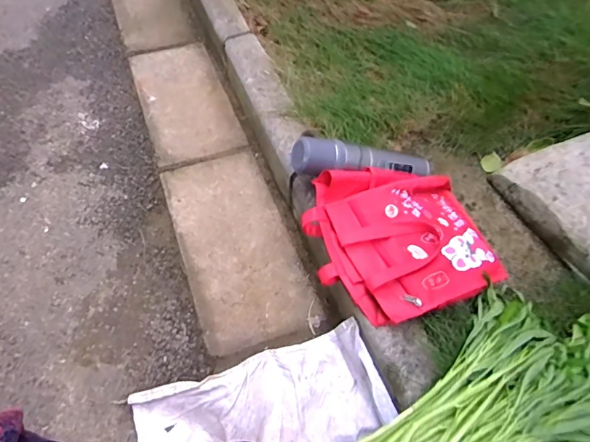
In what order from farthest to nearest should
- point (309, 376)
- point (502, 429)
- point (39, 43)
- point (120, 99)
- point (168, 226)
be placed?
point (39, 43)
point (120, 99)
point (168, 226)
point (309, 376)
point (502, 429)

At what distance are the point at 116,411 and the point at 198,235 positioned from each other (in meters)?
0.38

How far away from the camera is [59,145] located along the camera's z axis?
109.2 centimetres

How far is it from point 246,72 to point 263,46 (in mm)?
112

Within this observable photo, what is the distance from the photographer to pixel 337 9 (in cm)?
131.9

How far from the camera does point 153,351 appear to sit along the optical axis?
797 millimetres

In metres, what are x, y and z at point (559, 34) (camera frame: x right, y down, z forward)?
(0.703, -0.497, 1.184)

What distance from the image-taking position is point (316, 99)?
1.02 metres

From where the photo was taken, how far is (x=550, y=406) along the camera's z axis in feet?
1.94

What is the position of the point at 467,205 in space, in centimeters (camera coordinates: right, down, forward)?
(37.2, -3.4, 95.5)

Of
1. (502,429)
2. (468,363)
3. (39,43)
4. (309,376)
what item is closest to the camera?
(502,429)

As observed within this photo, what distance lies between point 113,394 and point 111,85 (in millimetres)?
884

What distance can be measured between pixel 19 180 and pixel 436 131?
1.01 m

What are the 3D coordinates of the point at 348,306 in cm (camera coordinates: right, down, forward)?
(9.1, 14.6, 74.4)

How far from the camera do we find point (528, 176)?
92.0 cm

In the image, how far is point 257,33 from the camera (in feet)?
3.95

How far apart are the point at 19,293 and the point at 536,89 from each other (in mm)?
1273

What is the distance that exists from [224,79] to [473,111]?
68.0 cm

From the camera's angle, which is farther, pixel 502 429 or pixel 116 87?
pixel 116 87

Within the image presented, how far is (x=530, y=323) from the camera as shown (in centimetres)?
71.4

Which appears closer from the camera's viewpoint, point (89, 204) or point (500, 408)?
point (500, 408)

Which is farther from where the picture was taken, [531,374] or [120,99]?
[120,99]

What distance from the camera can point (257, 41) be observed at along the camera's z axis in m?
1.15
